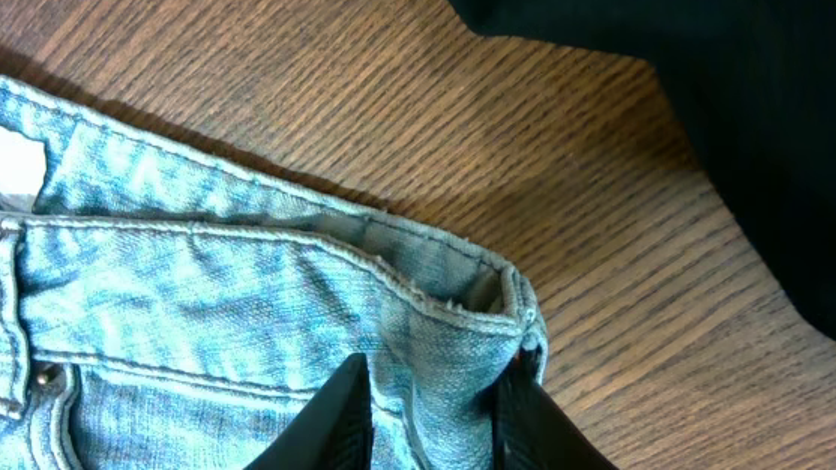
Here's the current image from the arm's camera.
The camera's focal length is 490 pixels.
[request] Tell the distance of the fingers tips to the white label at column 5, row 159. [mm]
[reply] 116 millimeters
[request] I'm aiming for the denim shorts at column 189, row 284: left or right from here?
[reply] left
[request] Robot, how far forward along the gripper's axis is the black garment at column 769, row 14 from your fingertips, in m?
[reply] 0.015 meters
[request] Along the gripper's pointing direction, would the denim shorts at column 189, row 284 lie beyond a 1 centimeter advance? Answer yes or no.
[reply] yes
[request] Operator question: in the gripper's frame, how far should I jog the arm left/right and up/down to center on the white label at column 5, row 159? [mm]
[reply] 105 millimeters left, then 31 millimeters up
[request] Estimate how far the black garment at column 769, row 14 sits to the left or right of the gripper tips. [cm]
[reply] 5.5 centimeters right
